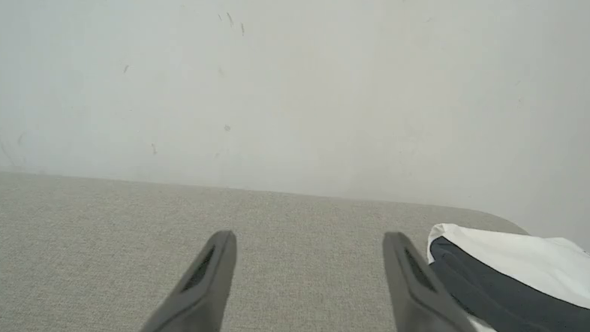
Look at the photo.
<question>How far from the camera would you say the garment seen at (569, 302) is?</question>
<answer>around 25.7 centimeters</answer>
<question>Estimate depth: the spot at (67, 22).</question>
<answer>around 56.6 centimeters</answer>
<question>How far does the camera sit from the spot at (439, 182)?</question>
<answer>around 64.3 centimeters</answer>
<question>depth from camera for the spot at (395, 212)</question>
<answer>around 46.7 centimeters</answer>
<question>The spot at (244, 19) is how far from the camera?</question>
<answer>around 55.3 centimeters</answer>
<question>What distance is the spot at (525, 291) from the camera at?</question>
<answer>around 26.9 centimeters</answer>
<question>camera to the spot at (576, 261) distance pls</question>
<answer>around 31.3 centimeters</answer>
